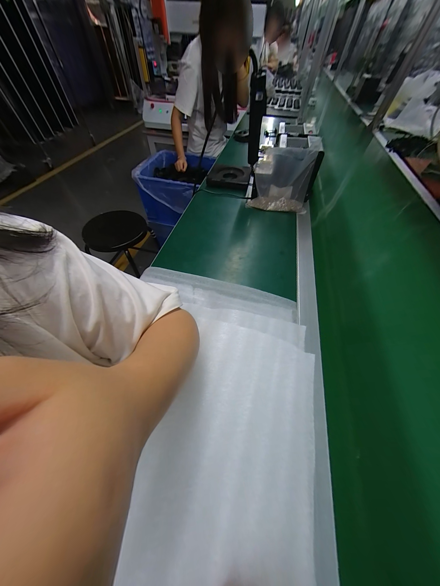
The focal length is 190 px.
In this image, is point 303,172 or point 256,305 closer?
point 256,305

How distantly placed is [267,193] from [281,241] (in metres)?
0.20

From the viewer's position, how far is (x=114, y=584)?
184 mm

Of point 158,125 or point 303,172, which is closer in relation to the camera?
point 303,172

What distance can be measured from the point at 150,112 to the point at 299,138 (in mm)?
1669

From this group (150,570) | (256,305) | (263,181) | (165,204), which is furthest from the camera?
(165,204)

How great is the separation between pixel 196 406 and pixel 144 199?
1185 millimetres

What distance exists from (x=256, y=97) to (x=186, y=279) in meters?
0.51

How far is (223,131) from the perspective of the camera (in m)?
1.23

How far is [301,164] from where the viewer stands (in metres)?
0.49

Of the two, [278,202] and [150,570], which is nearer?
[150,570]

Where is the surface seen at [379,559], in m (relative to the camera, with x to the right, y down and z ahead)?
(0.485, 0.811, 0.563)

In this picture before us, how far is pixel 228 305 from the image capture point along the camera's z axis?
0.38m

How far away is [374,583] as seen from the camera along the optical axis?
524 millimetres

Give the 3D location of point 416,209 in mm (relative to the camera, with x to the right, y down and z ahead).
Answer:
(935, -399, 879)

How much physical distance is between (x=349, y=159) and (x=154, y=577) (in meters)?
1.97

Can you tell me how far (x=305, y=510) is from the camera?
21.2 cm

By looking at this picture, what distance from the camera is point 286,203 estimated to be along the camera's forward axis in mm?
582

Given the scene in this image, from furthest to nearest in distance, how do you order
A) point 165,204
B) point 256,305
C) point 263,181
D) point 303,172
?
point 165,204 > point 263,181 > point 303,172 > point 256,305

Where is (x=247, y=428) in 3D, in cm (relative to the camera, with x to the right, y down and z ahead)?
(3.8, 18.9, 25.7)

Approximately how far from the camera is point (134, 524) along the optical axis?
0.20m

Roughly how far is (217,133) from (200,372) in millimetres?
1494

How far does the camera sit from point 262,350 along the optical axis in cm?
31.4
